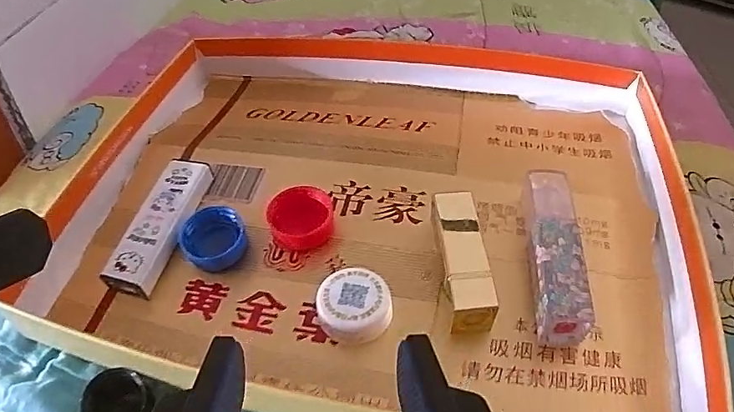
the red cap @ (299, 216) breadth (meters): 0.03
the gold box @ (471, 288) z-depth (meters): 0.19
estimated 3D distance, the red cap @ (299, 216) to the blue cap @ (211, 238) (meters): 0.04
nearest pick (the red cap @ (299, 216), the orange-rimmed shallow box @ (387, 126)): red cap
